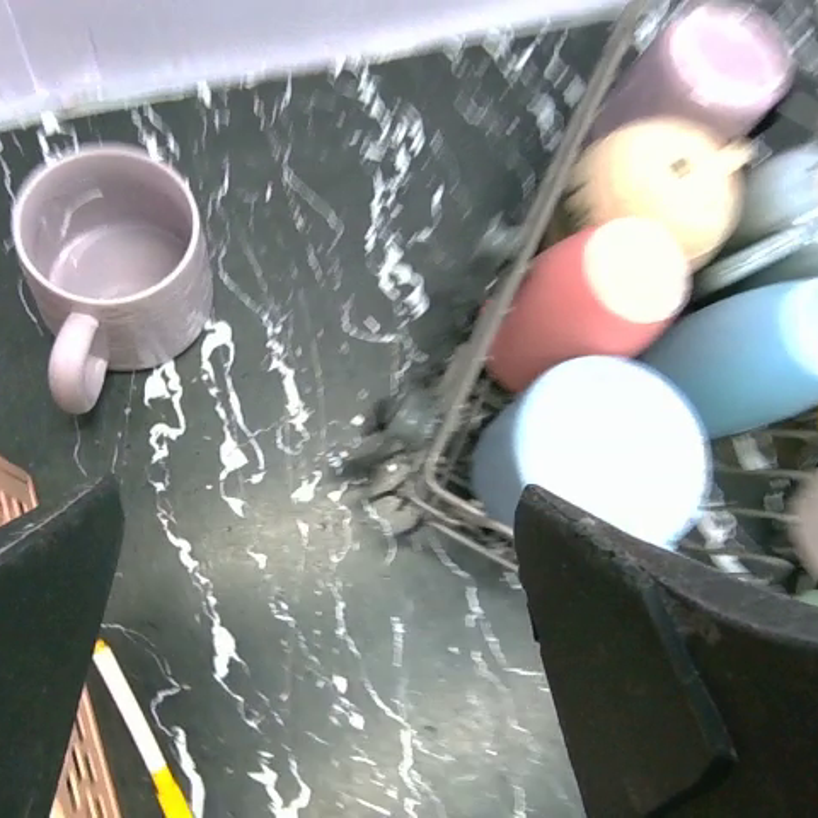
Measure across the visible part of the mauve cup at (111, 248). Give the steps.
Actual size ≈ 12.1 cm
Edges: (87, 149), (141, 369)
Apparent size = √((141 − 87)² + (369 − 149)²) = 227 px
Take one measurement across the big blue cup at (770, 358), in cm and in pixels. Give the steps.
Actual size ≈ 7.6 cm
Edges: (743, 291), (793, 414)
Apparent size = √((793 − 743)² + (414 − 291)²) = 133 px
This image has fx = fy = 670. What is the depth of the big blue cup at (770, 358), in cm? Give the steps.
Depth = focal length × actual size ÷ apparent size = 670 × 7.6 ÷ 133 = 38.3 cm
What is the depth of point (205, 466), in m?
0.395
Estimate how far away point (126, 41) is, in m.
0.432
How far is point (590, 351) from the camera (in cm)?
35.2
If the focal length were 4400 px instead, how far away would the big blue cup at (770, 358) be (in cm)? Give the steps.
Depth = focal length × actual size ÷ apparent size = 4400 × 7.6 ÷ 133 = 251.4 cm
